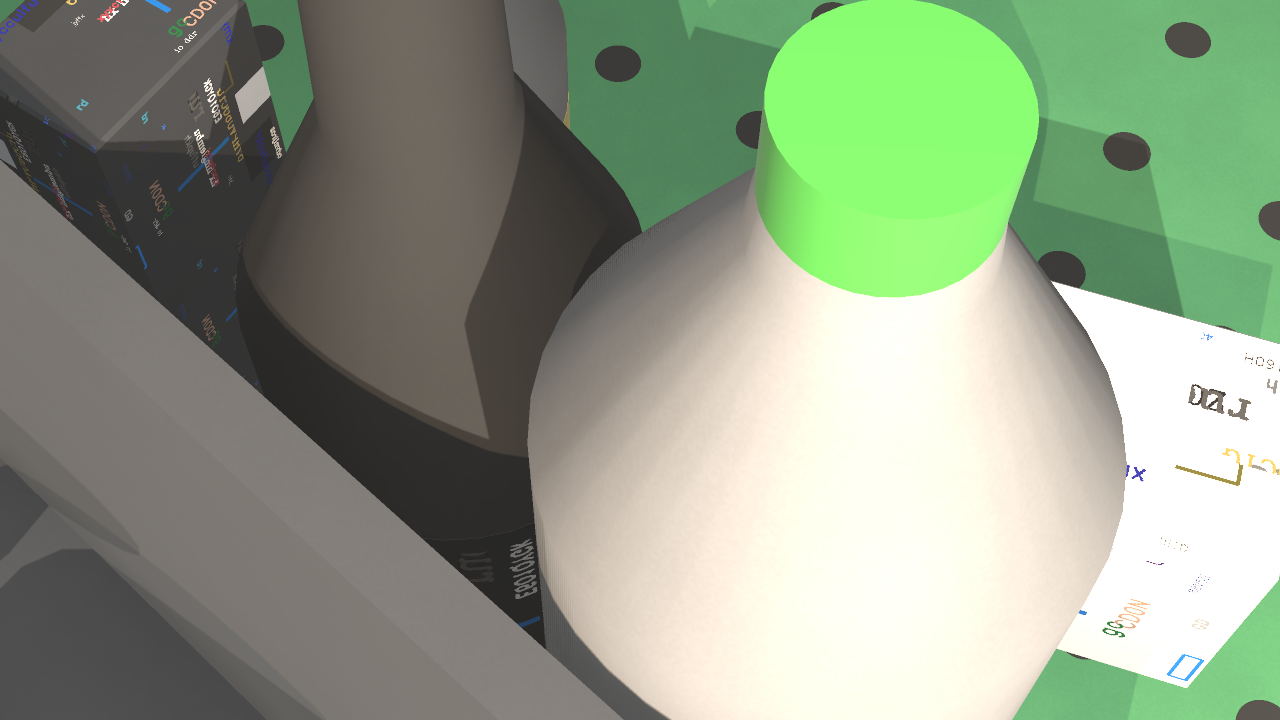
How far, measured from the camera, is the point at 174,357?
0.284 meters

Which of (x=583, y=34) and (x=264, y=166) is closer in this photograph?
(x=264, y=166)

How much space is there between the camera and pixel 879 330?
0.209m

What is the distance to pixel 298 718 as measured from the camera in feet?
1.399

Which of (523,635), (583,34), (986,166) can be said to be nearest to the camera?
(986,166)

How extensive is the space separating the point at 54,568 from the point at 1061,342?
34.5cm

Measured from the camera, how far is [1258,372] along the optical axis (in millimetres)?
448

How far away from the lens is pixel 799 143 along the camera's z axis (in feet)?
0.638

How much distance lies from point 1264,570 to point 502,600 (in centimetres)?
18.1

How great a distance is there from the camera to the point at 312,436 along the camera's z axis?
32.4 centimetres

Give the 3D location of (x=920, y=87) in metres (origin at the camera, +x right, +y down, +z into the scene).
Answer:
(0.031, -0.030, 0.198)

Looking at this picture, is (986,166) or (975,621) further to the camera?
(975,621)

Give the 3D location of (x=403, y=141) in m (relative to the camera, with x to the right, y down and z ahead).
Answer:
(-0.036, -0.033, 0.271)

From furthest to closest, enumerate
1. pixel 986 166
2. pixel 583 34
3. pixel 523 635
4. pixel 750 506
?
pixel 583 34 > pixel 523 635 > pixel 750 506 > pixel 986 166

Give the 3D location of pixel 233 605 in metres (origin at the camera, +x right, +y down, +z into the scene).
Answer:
(-0.084, 0.051, 0.374)

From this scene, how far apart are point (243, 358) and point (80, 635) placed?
0.115 metres

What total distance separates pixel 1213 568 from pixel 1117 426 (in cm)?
18.1

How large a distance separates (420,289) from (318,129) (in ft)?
0.099

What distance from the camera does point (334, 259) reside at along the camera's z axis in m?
0.294

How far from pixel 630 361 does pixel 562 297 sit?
0.225 feet

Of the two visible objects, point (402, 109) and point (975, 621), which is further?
point (402, 109)

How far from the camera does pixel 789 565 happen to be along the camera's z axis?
0.231 m

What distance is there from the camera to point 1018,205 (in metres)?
0.566
